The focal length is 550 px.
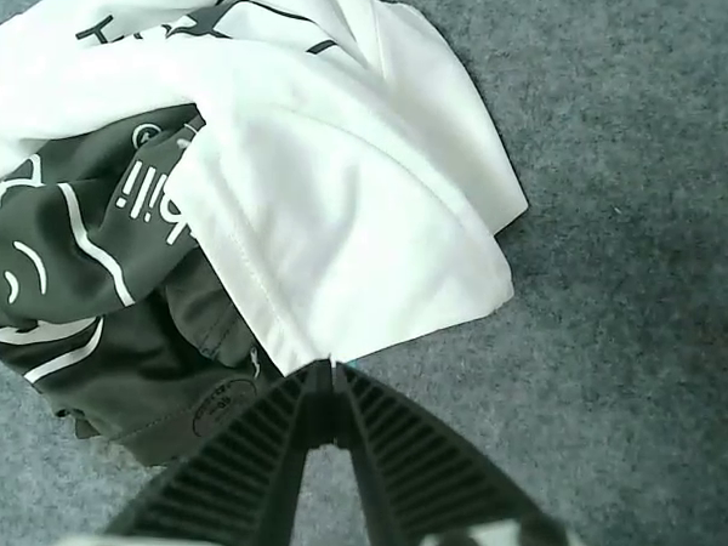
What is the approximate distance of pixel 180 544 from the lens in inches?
2.97

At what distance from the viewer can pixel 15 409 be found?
295 millimetres

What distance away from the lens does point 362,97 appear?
0.679 ft

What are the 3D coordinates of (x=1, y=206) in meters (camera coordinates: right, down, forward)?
(-0.129, -0.024, 0.196)

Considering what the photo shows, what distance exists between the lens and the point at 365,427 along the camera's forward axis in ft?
0.342

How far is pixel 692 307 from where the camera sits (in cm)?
25.3

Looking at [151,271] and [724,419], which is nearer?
[151,271]

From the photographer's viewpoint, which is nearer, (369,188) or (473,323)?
(369,188)

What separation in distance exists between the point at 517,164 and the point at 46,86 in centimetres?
20.4

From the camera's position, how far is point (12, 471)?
293 mm

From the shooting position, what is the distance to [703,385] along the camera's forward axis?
251 mm

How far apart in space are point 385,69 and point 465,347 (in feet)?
0.436

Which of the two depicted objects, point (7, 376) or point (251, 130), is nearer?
point (251, 130)

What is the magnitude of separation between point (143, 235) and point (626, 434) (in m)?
0.225

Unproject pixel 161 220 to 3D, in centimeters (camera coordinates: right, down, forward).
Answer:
(-6.8, -1.8, 18.4)

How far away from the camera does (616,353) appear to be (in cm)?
25.6

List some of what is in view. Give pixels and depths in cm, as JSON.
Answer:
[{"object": "dark shirt", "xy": [75, 303], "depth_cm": 17.9}, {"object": "white shirt", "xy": [343, 195], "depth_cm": 20.4}]

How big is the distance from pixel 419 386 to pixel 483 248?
0.285 ft
